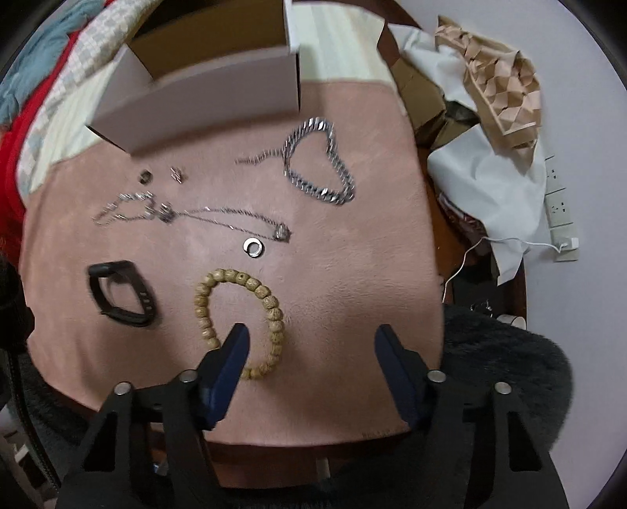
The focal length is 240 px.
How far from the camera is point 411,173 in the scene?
171 mm

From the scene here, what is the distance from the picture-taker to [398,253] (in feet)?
0.551

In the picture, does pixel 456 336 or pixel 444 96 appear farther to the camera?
pixel 444 96

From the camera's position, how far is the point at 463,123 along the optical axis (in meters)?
0.438

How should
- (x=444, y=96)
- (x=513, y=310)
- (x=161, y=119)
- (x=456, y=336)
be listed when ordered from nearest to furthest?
(x=161, y=119) < (x=456, y=336) < (x=444, y=96) < (x=513, y=310)

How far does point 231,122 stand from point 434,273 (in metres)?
0.208

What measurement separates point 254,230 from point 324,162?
0.239 ft

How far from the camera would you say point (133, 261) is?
0.544ft

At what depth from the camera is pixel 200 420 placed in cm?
6.1

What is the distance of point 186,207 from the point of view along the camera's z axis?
0.553 feet

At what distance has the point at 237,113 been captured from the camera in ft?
0.556

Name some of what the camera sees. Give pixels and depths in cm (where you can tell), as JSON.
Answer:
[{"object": "tabletop", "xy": [352, 282], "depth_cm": 16.7}, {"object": "wooden bead bracelet", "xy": [238, 309]}, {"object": "white cardboard box", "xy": [211, 98], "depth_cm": 14.3}]

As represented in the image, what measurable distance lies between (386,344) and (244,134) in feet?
0.600

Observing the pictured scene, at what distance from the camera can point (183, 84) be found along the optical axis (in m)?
0.119

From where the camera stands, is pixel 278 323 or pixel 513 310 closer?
pixel 278 323

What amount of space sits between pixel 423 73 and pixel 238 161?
2.060ft

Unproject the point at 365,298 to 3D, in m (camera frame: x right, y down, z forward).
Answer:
(0.038, 0.023, 0.166)

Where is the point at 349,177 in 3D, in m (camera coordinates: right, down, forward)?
(0.028, -0.066, 0.170)
